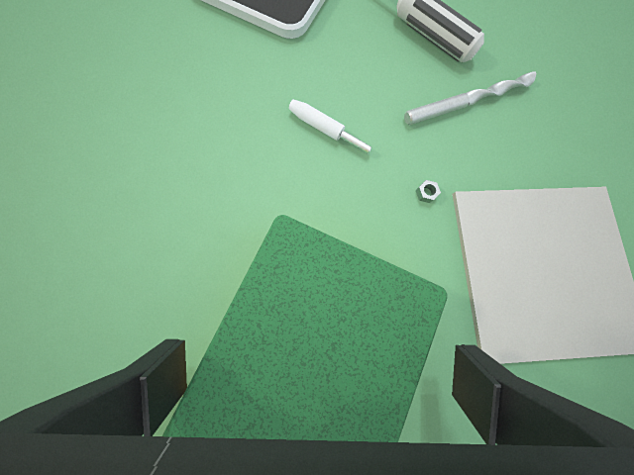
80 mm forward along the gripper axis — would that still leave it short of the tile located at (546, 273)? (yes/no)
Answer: No.
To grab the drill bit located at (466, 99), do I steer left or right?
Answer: The drill bit located at (466, 99)? right.
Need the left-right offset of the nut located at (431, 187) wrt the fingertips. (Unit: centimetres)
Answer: For the nut located at (431, 187): 5.7 cm right.
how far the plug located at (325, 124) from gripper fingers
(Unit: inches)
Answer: It's 4.4 in.
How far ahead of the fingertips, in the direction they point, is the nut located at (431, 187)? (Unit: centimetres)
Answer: The nut located at (431, 187): 5.0 cm.
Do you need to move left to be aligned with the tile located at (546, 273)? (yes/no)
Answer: No.
